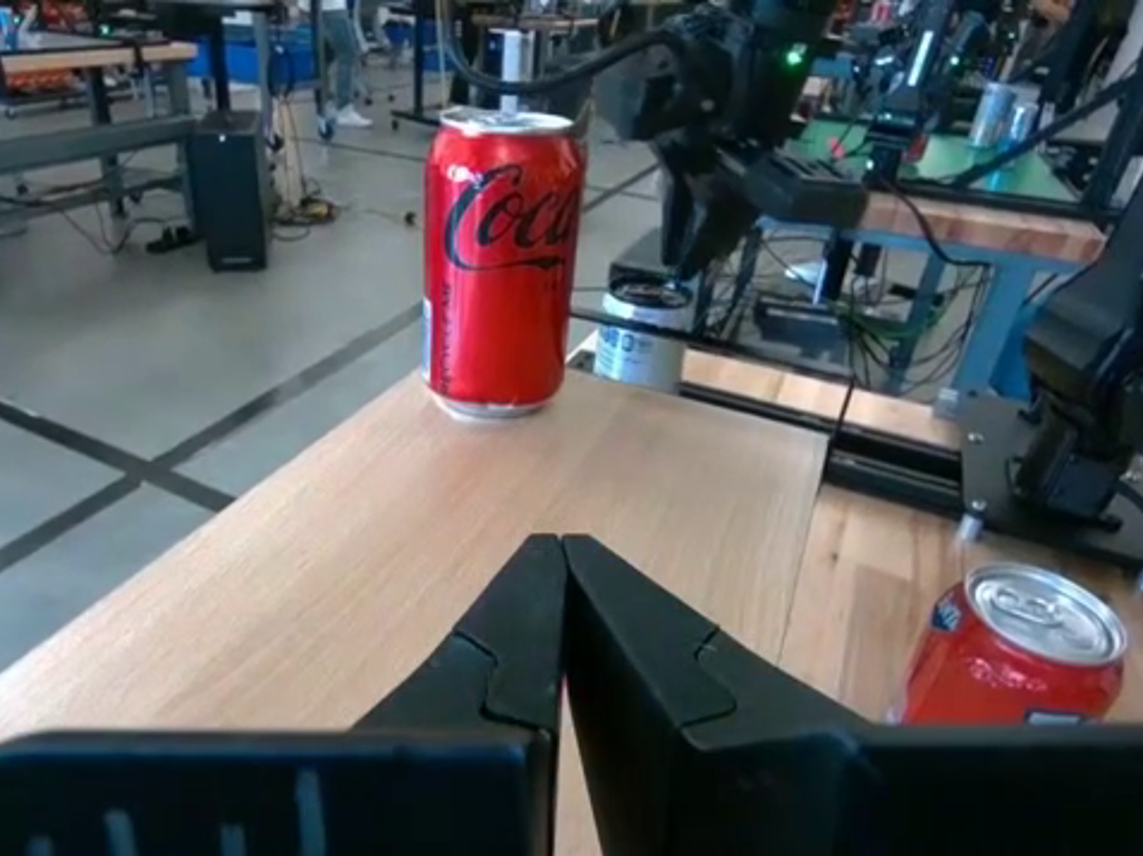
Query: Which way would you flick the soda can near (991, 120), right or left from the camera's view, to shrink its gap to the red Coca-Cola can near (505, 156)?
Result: left
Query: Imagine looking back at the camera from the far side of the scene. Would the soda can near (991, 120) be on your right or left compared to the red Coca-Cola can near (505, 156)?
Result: left
